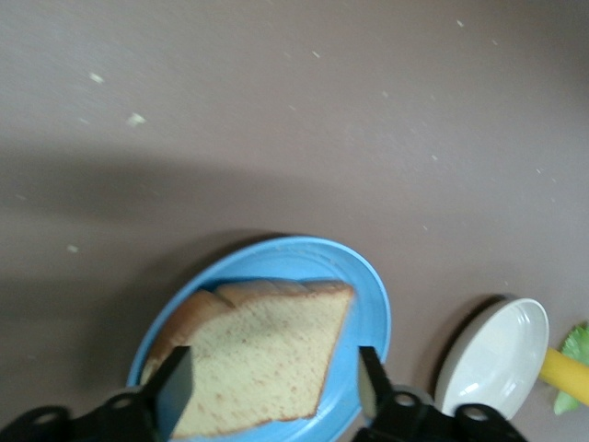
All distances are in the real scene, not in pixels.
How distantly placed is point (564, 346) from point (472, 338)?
0.305 m

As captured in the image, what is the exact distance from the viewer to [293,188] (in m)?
0.242

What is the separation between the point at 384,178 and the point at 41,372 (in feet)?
0.836

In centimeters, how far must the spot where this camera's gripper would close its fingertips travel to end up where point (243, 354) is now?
7.6

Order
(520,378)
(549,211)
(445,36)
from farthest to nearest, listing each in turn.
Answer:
1. (520,378)
2. (549,211)
3. (445,36)

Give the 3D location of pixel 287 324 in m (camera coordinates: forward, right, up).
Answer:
(0.243, -0.007, -0.068)

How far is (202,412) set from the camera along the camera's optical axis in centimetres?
23.2

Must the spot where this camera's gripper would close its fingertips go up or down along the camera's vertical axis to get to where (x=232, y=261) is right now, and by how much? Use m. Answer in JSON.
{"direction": "up", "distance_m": 0.041}

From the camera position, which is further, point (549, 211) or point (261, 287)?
point (549, 211)

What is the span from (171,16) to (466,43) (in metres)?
0.229

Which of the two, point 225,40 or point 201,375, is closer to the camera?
point 225,40

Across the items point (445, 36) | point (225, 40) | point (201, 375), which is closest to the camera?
point (225, 40)

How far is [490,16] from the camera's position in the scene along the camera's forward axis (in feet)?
0.953

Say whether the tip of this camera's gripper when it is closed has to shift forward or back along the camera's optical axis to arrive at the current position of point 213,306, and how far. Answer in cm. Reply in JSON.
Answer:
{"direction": "forward", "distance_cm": 5.2}

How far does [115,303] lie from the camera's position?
0.205 m

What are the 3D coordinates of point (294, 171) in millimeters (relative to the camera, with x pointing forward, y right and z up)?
(240, -2, 36)

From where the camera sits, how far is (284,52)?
0.215 meters

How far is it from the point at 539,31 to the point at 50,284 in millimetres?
433

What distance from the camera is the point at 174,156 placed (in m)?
0.200

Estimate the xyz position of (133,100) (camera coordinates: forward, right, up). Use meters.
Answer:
(0.183, -0.085, 0.064)

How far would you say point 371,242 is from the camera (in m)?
0.291

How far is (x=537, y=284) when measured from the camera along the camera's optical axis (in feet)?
1.488

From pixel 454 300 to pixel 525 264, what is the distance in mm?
128

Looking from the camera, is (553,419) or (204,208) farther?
(553,419)

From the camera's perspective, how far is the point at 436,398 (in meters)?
0.389

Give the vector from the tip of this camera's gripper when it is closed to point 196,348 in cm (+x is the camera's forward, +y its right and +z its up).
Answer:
(4.8, -5.0, -1.2)

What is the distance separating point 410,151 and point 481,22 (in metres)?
0.121
